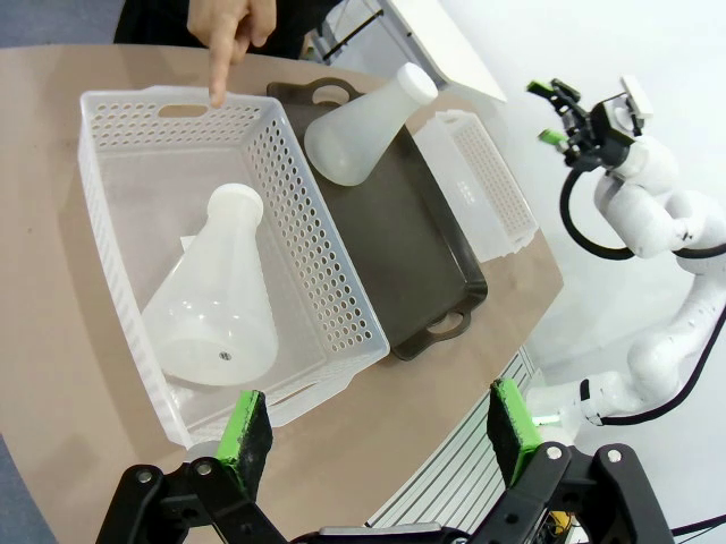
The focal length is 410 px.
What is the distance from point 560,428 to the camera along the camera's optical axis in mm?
872

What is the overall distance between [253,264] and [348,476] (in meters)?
0.23

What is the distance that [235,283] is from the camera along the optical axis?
278mm

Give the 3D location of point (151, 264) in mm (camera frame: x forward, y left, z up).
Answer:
(324, 183, 11)

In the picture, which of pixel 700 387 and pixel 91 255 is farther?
pixel 700 387

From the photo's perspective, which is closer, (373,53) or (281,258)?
(281,258)

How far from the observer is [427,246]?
2.039ft

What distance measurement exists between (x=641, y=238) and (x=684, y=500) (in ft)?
5.42

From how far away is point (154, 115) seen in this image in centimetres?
31.5

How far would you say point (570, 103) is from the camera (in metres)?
0.51

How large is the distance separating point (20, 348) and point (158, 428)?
126mm

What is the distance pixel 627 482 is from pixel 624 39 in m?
1.71

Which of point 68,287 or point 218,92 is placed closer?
point 68,287

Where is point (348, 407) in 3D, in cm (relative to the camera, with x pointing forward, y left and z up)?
(41.6, 1.4, -13.6)

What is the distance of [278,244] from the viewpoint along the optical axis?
42.8cm

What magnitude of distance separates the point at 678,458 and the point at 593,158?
157.3cm

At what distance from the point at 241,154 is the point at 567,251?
4.922ft

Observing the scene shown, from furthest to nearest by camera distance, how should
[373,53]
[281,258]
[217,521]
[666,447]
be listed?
[373,53] > [666,447] > [281,258] > [217,521]

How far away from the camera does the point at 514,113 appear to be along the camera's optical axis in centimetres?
152.7

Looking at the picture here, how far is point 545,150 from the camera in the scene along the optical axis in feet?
4.92

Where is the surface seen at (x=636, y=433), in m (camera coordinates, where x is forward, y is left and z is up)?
(1.377, -1.163, -0.660)

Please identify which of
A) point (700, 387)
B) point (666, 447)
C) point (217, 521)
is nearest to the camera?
point (217, 521)

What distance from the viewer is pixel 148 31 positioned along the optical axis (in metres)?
0.52
